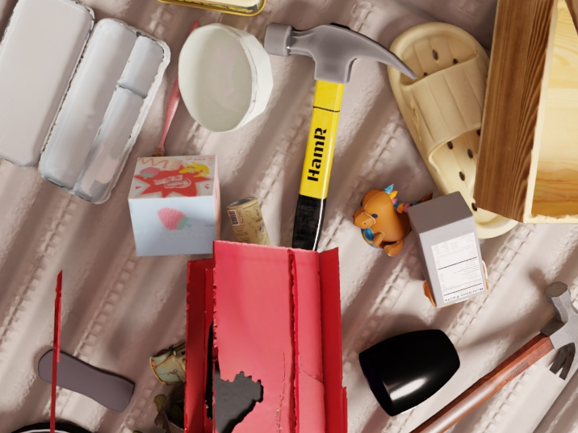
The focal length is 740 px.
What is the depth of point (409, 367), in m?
0.852
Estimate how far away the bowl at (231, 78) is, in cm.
81.2
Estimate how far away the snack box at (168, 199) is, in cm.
82.8
